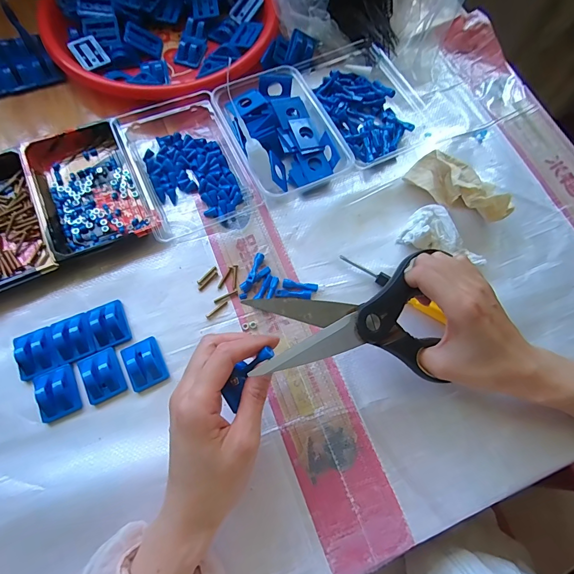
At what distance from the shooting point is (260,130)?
16.08 inches

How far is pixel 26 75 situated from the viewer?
44.6 cm

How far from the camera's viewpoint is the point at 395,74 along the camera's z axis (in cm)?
44.2

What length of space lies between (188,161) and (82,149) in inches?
5.17

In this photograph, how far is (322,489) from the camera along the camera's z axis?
12.02 inches

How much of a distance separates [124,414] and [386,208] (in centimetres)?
35.1

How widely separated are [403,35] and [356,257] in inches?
12.68

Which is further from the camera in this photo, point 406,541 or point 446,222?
point 446,222

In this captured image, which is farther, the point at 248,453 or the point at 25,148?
the point at 25,148

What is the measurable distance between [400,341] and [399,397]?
0.071m

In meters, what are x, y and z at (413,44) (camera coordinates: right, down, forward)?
(0.165, -0.318, 0.453)

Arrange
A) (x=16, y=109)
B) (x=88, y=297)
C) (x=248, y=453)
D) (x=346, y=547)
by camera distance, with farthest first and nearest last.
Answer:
(x=16, y=109)
(x=88, y=297)
(x=346, y=547)
(x=248, y=453)

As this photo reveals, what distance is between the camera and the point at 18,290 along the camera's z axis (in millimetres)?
363

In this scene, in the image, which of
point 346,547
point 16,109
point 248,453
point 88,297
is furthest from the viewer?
point 16,109

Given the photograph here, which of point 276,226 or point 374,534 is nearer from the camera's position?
point 374,534

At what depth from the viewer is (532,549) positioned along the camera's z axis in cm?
119.3

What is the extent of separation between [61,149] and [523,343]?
1.733ft

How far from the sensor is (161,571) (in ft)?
0.732

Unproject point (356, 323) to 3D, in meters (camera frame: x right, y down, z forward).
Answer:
(0.056, 0.029, 0.278)

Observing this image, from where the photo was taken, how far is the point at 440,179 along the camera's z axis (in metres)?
0.408

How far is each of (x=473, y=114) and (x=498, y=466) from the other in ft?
1.405

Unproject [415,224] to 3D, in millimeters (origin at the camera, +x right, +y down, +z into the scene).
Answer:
(141, -69, 382)

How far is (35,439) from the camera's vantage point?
0.308 meters
